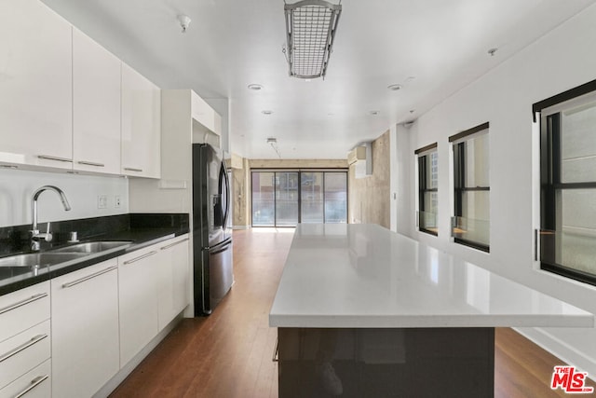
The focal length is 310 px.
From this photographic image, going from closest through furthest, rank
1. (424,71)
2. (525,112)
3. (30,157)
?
1. (30,157)
2. (525,112)
3. (424,71)

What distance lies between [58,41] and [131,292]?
1538 mm

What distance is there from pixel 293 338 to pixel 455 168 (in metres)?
3.95

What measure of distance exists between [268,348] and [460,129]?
3347 mm

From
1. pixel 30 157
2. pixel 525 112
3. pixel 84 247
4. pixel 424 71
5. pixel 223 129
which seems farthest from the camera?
pixel 223 129

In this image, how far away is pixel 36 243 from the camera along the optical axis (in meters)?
1.87

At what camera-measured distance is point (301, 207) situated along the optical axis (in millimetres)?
11297

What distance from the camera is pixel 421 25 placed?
2277 millimetres

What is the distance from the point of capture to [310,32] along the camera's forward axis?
1.76 m

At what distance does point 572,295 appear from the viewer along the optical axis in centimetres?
222

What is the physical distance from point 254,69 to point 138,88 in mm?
1097

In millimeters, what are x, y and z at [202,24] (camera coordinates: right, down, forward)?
(-702, -1282, 2254)

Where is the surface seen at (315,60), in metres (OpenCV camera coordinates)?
(0.12, -0.95, 2.09)

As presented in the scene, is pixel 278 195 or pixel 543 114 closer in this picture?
pixel 543 114

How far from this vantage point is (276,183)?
37.0 ft

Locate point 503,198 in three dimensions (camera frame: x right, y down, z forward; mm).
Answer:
(1986, -9, 2963)

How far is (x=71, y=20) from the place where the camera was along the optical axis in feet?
7.50

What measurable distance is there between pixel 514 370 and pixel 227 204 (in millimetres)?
3029

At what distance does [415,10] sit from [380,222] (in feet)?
17.5

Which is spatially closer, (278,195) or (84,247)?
(84,247)

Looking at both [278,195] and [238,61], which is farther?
[278,195]

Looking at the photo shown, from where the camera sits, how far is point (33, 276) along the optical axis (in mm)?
1257

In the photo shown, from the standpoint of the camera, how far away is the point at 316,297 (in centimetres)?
92
